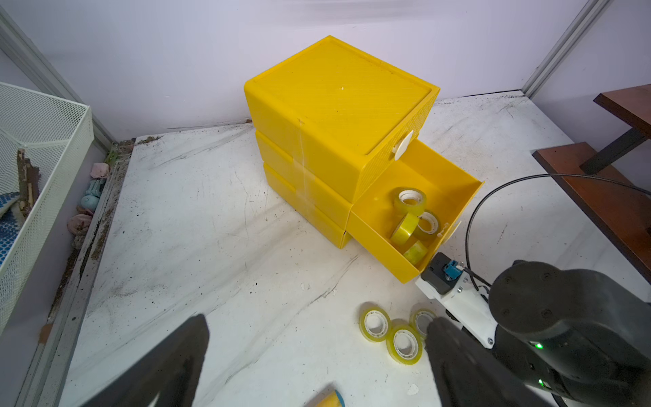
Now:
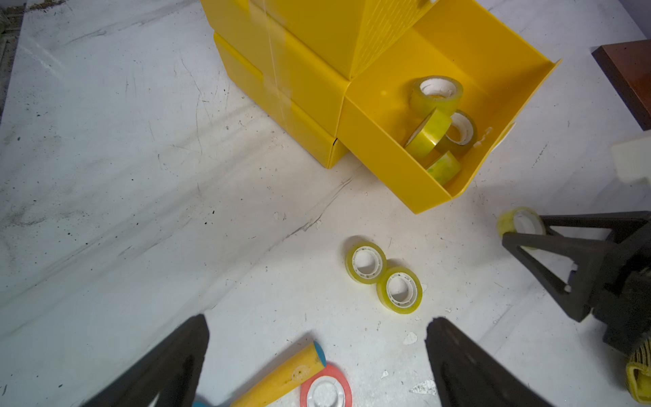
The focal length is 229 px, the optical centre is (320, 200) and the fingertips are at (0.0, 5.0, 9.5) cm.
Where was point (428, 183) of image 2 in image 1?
[405, 263]
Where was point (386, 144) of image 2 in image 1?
[376, 239]
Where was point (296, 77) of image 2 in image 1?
[319, 196]
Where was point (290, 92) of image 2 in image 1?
[314, 202]
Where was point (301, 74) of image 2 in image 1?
[323, 196]
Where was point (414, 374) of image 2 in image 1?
out of view
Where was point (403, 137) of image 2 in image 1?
[390, 228]
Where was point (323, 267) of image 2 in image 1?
[340, 327]
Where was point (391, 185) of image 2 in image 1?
[384, 263]
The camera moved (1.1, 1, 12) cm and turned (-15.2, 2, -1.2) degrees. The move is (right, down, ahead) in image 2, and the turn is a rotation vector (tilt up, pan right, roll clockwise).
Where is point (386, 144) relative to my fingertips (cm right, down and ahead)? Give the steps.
Same point in image 1: (376, 239)
Lens distortion: small, but non-square pixels can throw off triangulation
Depth by eye ≈ 18.9 cm
Right of the camera ≈ 5.5 cm
Down from the camera ≈ -4.3 cm
Offset = (right, down, depth) - fingertips = (5.5, -4.3, 18.9) - (0.0, 5.0, 9.5) = (5.5, -9.3, 9.4) cm
Between the fingers? no
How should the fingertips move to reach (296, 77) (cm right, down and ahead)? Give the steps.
Same point in image 1: (319, 196)
Lens distortion: small, but non-square pixels can throw off triangulation
Depth by eye ≈ 21.2 cm
Right of the camera ≈ -2.2 cm
Down from the camera ≈ -10.6 cm
Offset = (right, down, depth) - fingertips = (-2.2, -10.6, 21.2) - (0.0, 5.0, 9.5) = (-2.2, -15.6, 11.7) cm
Between the fingers? no
